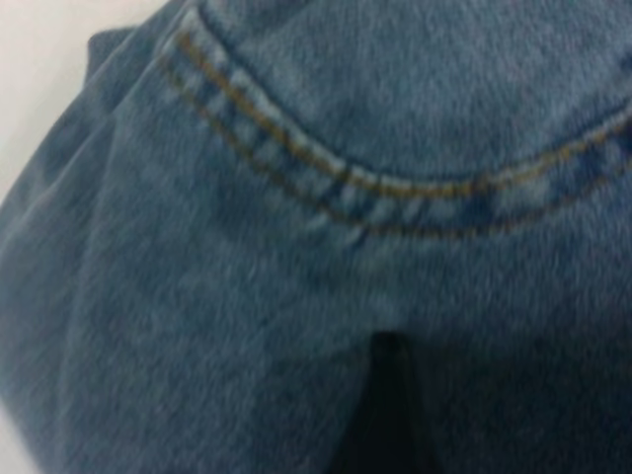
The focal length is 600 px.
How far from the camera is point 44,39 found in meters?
0.166

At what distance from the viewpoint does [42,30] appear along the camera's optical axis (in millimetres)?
167

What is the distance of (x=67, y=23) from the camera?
0.547 feet

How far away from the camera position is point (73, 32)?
167 millimetres

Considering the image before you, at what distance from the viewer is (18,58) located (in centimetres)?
16.6

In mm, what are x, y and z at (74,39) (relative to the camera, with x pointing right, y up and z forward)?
(-67, 56, 167)

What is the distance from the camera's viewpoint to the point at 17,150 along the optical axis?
165mm

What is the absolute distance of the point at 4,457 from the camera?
15.8 cm

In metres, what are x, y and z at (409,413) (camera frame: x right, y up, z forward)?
(0.014, -0.027, 0.095)

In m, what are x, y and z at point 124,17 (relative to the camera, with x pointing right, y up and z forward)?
(-0.054, 0.062, 0.166)

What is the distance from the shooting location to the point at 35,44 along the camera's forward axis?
0.166m

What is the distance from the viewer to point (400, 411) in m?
0.095
